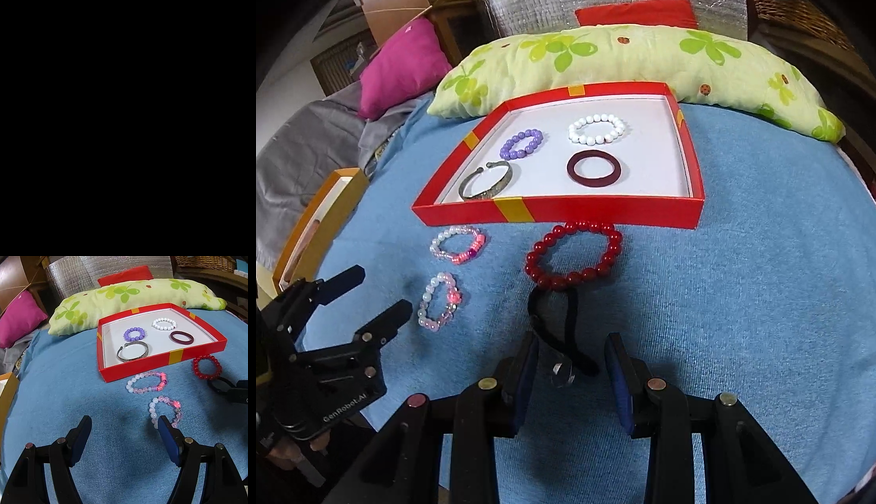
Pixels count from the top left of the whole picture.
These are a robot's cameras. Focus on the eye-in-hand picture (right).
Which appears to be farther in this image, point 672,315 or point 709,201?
point 709,201

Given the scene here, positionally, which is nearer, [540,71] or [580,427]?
[580,427]

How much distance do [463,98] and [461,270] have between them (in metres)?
0.375

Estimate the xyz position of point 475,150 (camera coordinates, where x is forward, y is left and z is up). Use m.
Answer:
(0.302, 0.125, 0.143)

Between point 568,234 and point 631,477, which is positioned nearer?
point 631,477

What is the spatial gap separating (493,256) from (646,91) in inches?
12.55

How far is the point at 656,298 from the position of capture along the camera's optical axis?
0.446ft

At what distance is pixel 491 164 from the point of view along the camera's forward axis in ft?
0.846

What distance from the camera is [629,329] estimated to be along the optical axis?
0.424ft

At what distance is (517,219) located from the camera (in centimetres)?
19.5

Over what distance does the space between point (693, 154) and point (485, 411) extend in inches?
8.20

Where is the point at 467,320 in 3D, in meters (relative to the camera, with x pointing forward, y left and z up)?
(0.158, 0.070, -0.047)

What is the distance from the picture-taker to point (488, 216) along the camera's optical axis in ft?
0.655

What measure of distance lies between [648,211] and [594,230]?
4.0 centimetres

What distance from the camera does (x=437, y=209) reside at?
206mm

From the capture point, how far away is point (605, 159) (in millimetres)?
219

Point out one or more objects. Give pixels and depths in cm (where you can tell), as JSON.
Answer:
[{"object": "black band", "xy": [553, 312]}, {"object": "red box", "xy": [557, 211], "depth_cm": 17.6}]

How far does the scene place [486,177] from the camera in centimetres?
25.1
